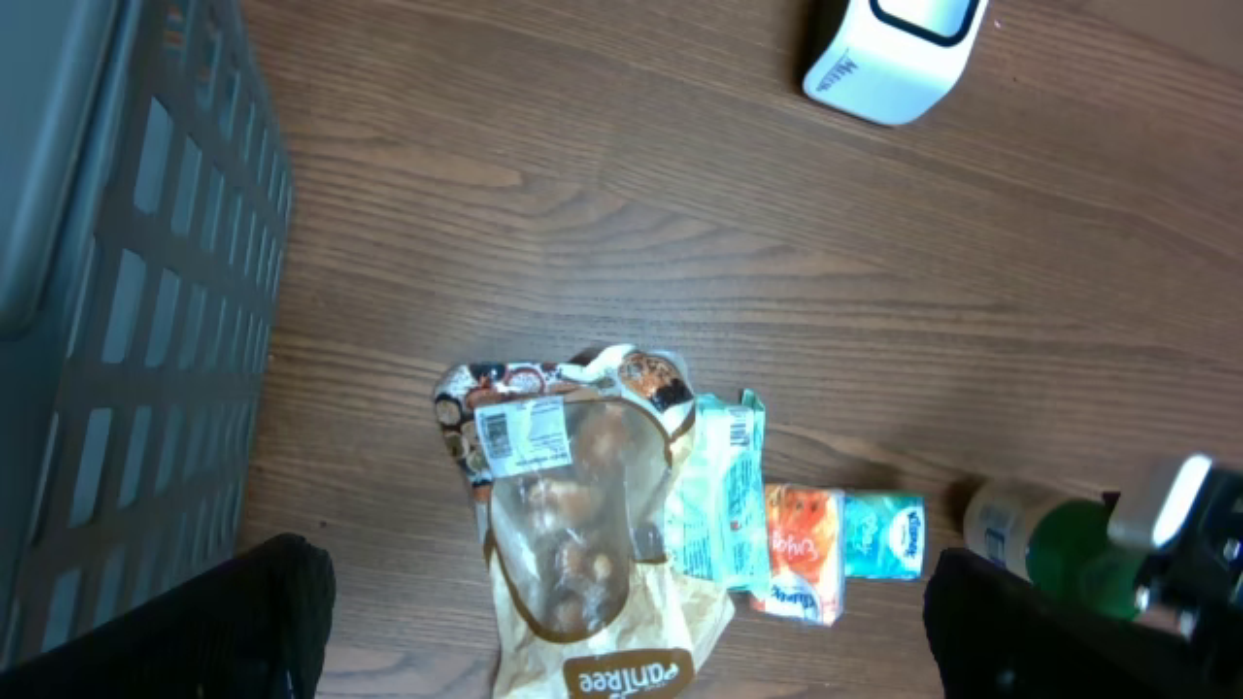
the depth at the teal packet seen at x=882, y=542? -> 0.400 m
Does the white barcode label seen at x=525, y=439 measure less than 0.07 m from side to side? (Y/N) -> Y
